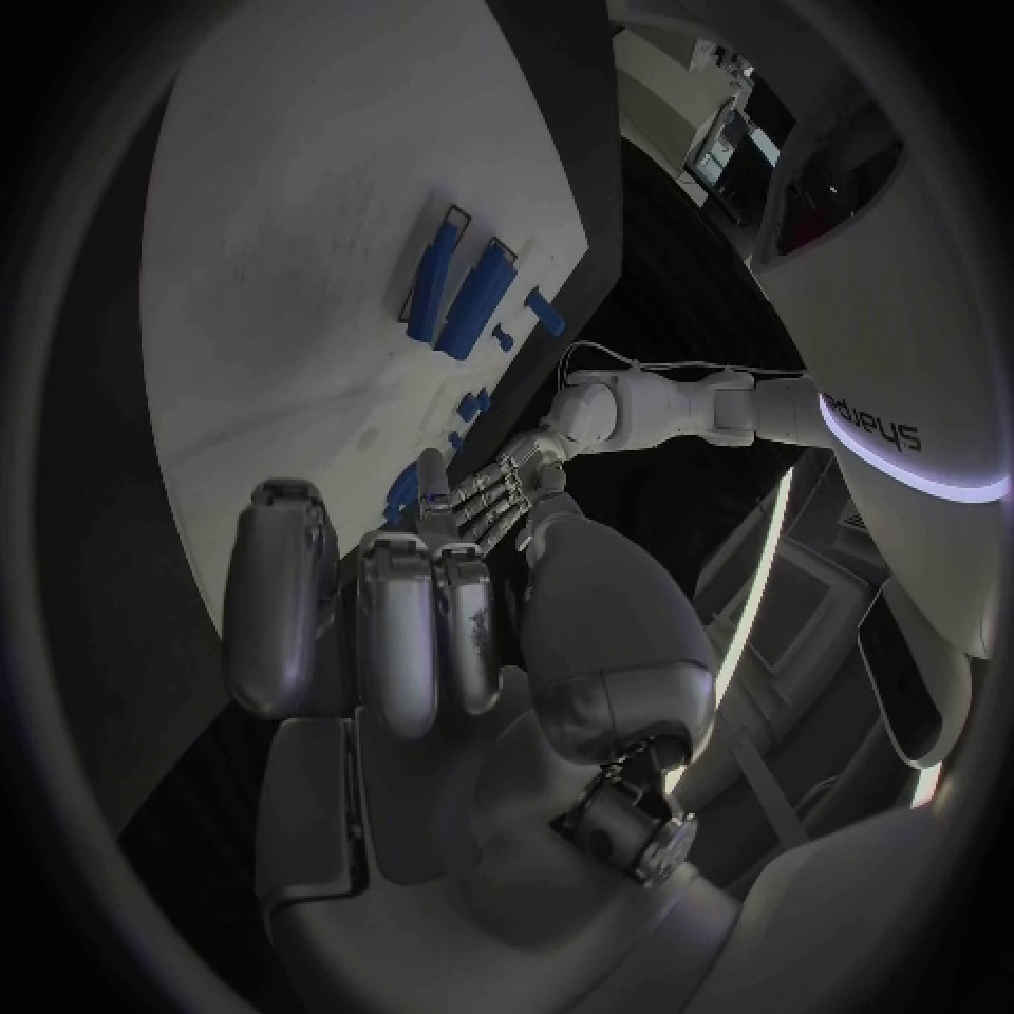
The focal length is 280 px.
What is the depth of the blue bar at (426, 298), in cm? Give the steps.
Actual size ≈ 5.0 cm
Edge pixels: (417, 339), (445, 222)
Size in pixels = √((445 − 417)² + (339 − 222)²) = 120 px
Depth = focal length × actual size / size in pixels = 280 × 5.0 / 120 = 11.7 cm
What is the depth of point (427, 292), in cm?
12.4
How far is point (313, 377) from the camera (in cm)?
12.2
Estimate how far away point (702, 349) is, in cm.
107.0
